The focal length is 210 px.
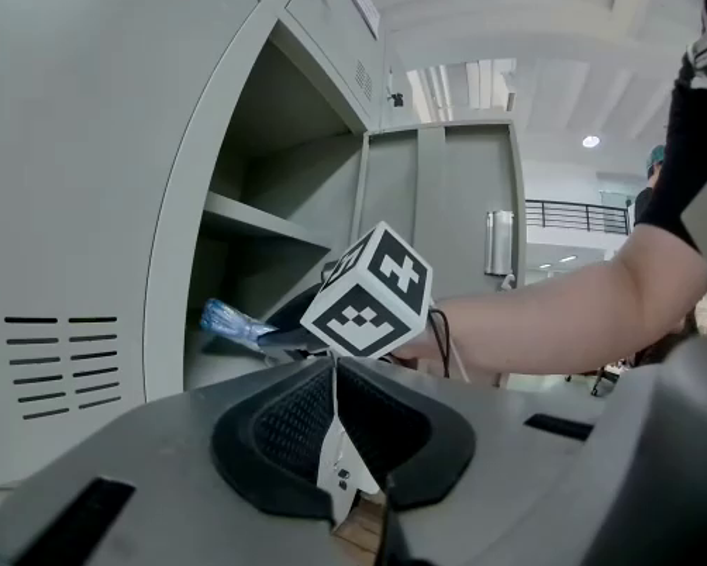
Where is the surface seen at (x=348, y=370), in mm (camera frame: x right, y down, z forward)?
(-2, 43, 102)

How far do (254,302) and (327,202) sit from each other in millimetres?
293

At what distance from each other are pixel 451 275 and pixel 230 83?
33.5 cm

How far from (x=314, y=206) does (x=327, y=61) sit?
0.855 ft

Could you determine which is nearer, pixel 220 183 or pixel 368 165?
pixel 368 165

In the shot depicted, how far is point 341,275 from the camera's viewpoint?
5.71 inches

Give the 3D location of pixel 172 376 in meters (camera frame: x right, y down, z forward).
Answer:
(-0.129, 0.074, 0.120)

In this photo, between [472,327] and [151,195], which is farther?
[472,327]

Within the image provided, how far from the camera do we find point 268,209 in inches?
18.69

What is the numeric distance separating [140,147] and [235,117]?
35.7 cm

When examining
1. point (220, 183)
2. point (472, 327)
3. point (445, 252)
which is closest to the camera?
point (472, 327)

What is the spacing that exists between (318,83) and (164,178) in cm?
26.3

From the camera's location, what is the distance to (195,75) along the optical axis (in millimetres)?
82

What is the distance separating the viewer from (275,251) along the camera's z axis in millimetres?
454

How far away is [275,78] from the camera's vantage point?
20.6cm

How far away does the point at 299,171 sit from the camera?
1.420 feet

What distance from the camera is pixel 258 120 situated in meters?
0.320

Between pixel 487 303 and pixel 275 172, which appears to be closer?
pixel 487 303

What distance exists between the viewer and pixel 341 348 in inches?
6.44

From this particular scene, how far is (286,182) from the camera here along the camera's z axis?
450mm

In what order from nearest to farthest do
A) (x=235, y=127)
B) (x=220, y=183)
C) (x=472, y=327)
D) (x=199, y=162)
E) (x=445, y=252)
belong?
(x=199, y=162) < (x=472, y=327) < (x=445, y=252) < (x=235, y=127) < (x=220, y=183)

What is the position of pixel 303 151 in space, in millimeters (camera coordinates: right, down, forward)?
(-113, -307, 429)

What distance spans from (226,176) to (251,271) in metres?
0.277
